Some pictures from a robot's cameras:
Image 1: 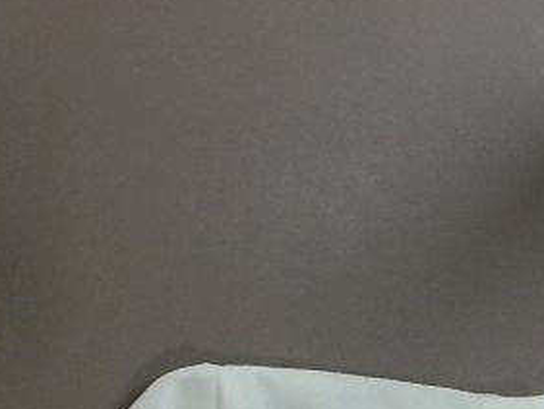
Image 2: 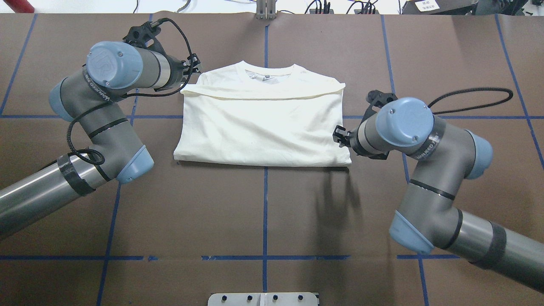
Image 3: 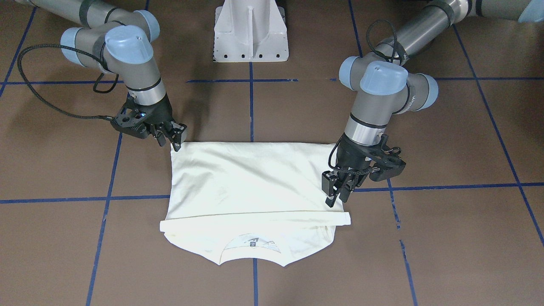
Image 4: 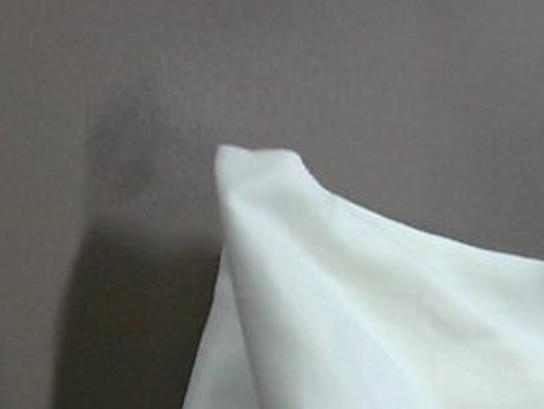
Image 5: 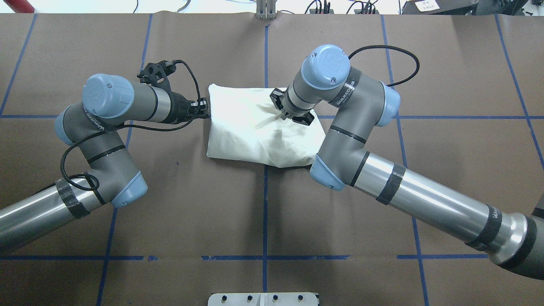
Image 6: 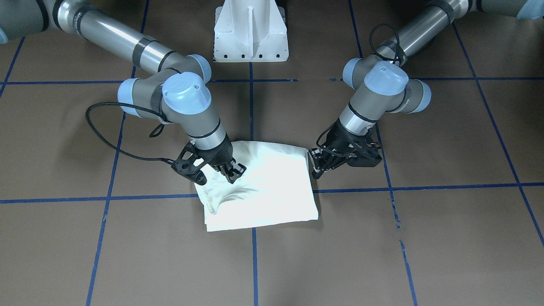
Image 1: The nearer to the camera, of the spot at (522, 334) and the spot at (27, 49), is the spot at (27, 49).
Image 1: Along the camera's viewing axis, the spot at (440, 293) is 13.5 inches out.
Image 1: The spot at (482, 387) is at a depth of 13.2 inches.
